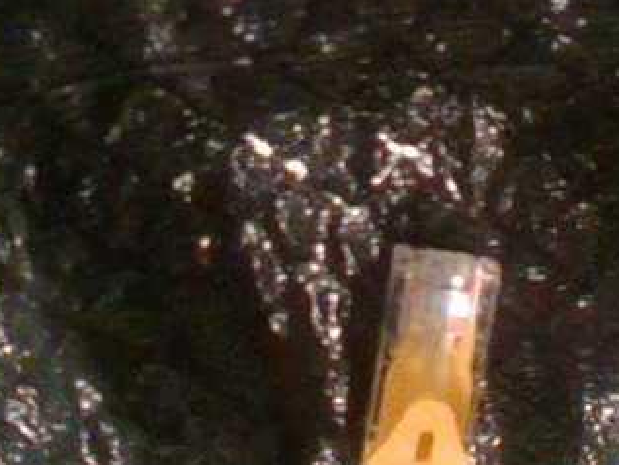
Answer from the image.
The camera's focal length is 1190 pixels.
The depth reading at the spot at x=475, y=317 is 5.1 inches.
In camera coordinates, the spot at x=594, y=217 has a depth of 5.1 inches.
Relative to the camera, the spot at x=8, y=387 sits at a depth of 5.4 inches.
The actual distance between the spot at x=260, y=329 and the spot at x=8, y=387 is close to 1.1 inches.
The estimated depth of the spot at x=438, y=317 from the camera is 5.0 inches.
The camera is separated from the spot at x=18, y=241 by 5.0 inches.
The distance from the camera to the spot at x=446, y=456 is 4.9 inches.
